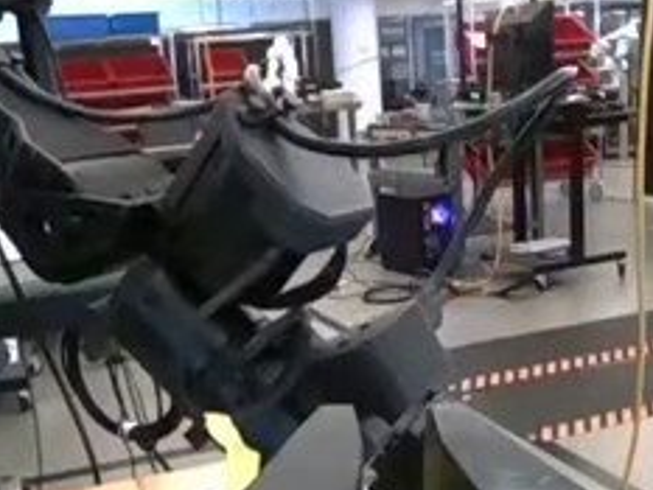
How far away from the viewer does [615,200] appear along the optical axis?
18.850 ft

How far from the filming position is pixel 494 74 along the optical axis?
503.7 cm

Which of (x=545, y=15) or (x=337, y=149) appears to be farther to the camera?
(x=545, y=15)

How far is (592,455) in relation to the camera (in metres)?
2.822

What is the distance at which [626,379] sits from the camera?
11.377 ft

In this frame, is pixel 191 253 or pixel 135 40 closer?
pixel 191 253

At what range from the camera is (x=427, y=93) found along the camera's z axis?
561.4cm

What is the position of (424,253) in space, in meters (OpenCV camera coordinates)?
(0.552, 0.053, 5.222)

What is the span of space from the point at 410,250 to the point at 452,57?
1.199 metres

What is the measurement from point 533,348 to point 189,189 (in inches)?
143.30

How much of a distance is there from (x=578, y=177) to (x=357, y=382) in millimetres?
4905

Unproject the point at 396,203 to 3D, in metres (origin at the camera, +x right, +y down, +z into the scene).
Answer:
(0.401, -0.238, 5.342)

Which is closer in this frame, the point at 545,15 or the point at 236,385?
the point at 236,385

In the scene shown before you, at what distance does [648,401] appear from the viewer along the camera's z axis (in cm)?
325.3

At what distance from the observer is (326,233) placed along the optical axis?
0.368 meters

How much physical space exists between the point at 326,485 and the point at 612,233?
560.1 cm

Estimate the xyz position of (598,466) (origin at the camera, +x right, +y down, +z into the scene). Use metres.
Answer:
(0.819, 0.671, 2.754)

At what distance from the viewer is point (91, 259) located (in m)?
0.409

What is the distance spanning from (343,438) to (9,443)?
313.0 cm

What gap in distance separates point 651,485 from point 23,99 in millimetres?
2568

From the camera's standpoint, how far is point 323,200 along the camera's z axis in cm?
37.3
